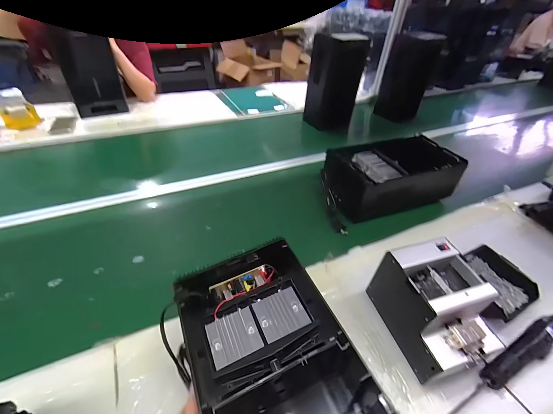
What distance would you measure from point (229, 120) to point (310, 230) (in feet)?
2.43

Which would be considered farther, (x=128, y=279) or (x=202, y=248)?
(x=202, y=248)

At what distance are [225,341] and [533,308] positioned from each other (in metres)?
0.60

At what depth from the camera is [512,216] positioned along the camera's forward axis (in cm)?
76.3

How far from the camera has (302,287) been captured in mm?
433

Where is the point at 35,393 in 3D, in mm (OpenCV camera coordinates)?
(-360, 278, 405)

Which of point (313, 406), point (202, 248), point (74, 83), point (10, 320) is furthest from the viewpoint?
point (74, 83)

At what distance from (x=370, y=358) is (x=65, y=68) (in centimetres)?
136.7

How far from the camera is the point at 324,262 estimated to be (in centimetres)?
63.5

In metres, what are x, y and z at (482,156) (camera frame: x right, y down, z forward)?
(0.951, -0.235, 1.254)

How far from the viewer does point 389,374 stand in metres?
0.46

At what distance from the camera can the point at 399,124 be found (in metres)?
1.40

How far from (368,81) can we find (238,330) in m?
1.67

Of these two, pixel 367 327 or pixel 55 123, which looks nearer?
pixel 367 327

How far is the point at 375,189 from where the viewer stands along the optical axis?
27.04 inches

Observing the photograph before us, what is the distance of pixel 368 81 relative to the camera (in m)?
1.64

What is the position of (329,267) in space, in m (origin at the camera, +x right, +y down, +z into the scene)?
(0.120, 0.136, 0.614)

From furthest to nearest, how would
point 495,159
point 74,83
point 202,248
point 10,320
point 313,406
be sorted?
point 495,159 → point 74,83 → point 202,248 → point 10,320 → point 313,406

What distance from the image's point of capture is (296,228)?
76.1 cm

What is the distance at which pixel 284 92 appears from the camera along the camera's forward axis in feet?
5.12

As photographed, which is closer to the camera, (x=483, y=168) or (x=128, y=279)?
(x=128, y=279)

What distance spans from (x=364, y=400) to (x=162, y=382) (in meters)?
0.30

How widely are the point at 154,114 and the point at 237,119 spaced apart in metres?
0.39
